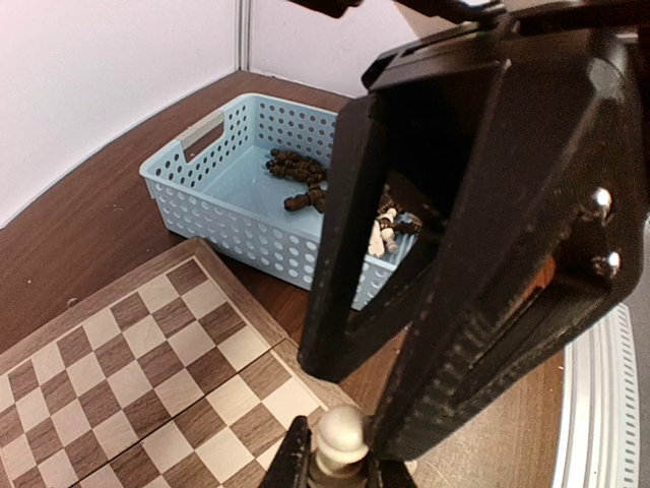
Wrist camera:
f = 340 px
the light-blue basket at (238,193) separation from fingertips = 35.5cm
